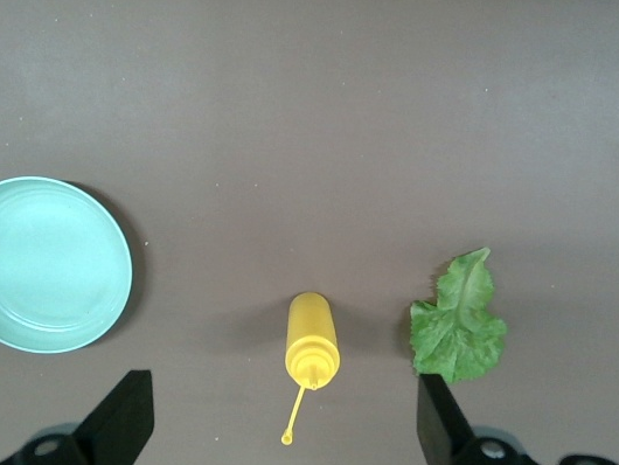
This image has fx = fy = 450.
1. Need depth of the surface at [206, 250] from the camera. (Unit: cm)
About 52 centimetres
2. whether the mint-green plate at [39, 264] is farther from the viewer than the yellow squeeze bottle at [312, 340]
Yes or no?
Yes
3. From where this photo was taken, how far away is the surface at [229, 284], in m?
About 0.53 metres
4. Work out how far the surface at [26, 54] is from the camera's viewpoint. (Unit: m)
About 0.48 metres
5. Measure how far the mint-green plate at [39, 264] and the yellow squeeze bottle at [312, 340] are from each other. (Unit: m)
About 0.34 metres
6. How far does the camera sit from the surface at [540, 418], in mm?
About 567 millimetres
